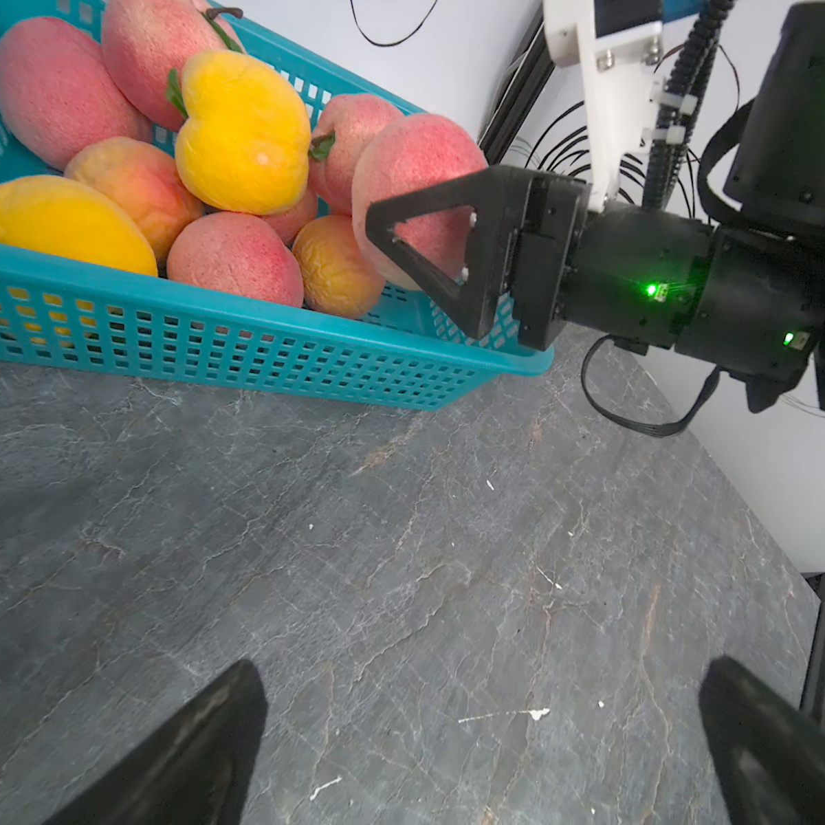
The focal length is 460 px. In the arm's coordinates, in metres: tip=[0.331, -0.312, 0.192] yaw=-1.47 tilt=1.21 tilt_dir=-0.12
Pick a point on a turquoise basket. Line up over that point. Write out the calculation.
Turquoise basket: at (93, 328)
Going straight down, the gripper lands at: (279, 757)
Error right in the image: about -0.138 m
Error up in the image: about 0.148 m
Image right, in the arm's axes = (cos(yaw), sin(yaw)) = (cos(-1.47), sin(-1.47)) = (0.101, -0.995)
Image up, in the arm's axes = (-sin(yaw), cos(yaw)) = (0.995, 0.101)
Move = error right * image right + error up * image up = -0.138 * (0.101, -0.995) + 0.148 * (0.995, 0.101) = (0.133, 0.152) m
Goal = tip + move = (0.331, -0.312) + (0.133, 0.152) = (0.464, -0.160) m
Distance to move = sqrt(0.133^2 + 0.152^2) = 0.202 m
Lined up to begin with (within 0.02 m)? 0.202 >= 0.02, so no
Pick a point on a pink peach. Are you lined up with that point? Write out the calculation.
Pink peach: at (61, 101)
Going straight down, the gripper lands at: (279, 757)
Error right in the image: about -0.210 m
Error up in the image: about 0.277 m
Image right, in the arm's axes = (cos(yaw), sin(yaw)) = (cos(-1.47), sin(-1.47)) = (0.101, -0.995)
Image up, in the arm's axes = (-sin(yaw), cos(yaw)) = (0.995, 0.101)
Move = error right * image right + error up * image up = -0.210 * (0.101, -0.995) + 0.277 * (0.995, 0.101) = (0.254, 0.237) m
Goal = tip + move = (0.331, -0.312) + (0.254, 0.237) = (0.585, -0.075) m
Distance to move = sqrt(0.254^2 + 0.237^2) = 0.347 m
Lined up (within 0.02 m)? 0.347 >= 0.02, so no
